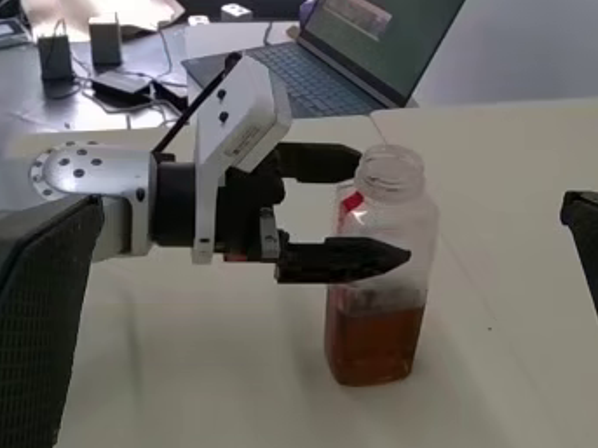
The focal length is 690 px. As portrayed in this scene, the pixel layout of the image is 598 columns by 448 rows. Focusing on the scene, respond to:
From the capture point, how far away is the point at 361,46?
43.93 inches

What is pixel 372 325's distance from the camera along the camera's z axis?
441 mm

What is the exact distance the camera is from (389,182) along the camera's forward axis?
1.316 ft

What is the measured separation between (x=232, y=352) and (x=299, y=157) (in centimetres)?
14.8

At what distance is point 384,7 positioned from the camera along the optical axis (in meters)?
1.097

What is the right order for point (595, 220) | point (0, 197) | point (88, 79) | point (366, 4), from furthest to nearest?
1. point (88, 79)
2. point (366, 4)
3. point (0, 197)
4. point (595, 220)

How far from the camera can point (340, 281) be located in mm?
401

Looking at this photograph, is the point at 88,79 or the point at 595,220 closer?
the point at 595,220

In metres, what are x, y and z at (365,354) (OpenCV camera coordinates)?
(0.042, 0.082, 0.453)

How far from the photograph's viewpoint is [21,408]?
73 mm

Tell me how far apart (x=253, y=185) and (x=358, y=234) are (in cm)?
6.9

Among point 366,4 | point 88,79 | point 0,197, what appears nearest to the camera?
point 0,197

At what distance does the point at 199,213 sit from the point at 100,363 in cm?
15.4

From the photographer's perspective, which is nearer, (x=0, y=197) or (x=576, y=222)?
(x=576, y=222)

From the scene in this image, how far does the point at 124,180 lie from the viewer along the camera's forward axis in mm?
361

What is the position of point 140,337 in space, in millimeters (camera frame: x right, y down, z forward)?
(-109, 77, 482)

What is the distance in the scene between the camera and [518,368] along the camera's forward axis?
1.594ft

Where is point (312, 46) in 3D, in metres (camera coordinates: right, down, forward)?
(0.024, -0.309, 1.176)

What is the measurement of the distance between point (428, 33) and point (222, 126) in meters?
0.779

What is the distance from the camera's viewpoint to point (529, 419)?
455 millimetres

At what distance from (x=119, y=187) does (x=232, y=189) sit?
0.196 ft

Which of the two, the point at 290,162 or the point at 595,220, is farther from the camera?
the point at 290,162
